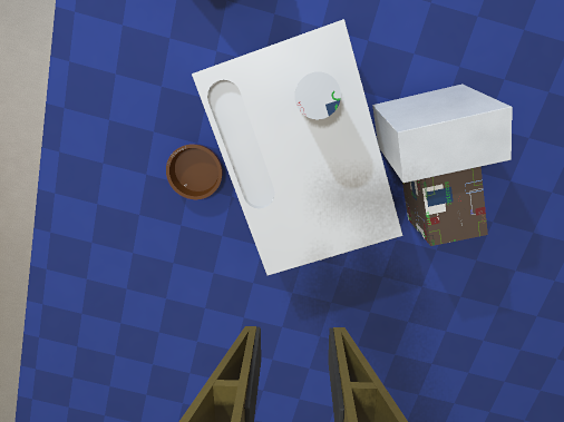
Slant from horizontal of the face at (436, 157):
11 degrees
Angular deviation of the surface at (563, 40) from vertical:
90 degrees
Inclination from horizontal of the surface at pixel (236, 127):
0 degrees
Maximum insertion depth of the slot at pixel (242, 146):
1cm
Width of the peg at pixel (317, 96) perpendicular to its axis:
4cm
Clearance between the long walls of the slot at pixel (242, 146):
3cm
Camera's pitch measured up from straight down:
17 degrees
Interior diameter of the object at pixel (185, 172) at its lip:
5cm
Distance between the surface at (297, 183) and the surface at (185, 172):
13cm
